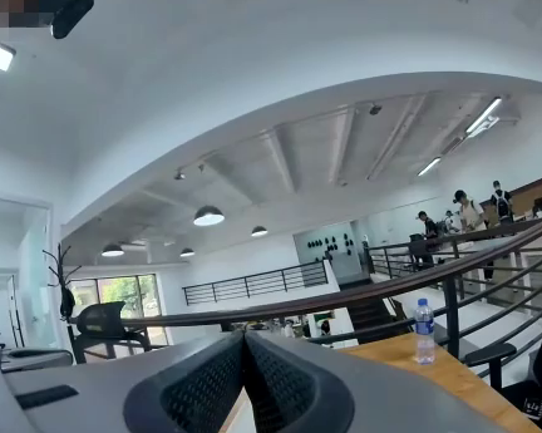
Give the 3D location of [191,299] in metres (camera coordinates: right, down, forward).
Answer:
(-3.033, 3.162, 6.358)

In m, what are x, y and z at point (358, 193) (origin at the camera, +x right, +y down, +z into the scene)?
(2.955, -0.798, 6.239)

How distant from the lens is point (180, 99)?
4.432 feet

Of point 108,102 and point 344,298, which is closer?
point 344,298

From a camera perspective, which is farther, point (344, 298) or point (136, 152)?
point (136, 152)

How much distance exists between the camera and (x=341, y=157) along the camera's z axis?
4.78 metres

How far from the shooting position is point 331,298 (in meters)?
0.90

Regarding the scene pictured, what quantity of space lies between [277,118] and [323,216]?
5375 millimetres

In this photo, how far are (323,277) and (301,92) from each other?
598.2 centimetres

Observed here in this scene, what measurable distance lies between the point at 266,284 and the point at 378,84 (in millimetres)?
6281

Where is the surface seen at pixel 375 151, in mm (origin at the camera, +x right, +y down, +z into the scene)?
(2817, -1781, 4771)

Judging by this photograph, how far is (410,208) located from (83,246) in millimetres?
10147

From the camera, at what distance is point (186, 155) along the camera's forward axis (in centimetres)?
134.0

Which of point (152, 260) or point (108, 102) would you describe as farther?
point (152, 260)

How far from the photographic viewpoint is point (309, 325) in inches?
223.48

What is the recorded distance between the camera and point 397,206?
5.91m

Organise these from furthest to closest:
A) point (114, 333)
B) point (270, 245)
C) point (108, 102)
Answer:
point (270, 245), point (108, 102), point (114, 333)

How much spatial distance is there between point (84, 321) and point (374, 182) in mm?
7436

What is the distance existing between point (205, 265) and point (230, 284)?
125.5 cm

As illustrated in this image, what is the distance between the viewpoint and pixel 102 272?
13.579ft

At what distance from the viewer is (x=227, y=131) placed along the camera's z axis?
49.05 inches

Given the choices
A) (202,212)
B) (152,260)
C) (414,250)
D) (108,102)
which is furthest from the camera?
(152,260)

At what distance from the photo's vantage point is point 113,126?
5.148ft
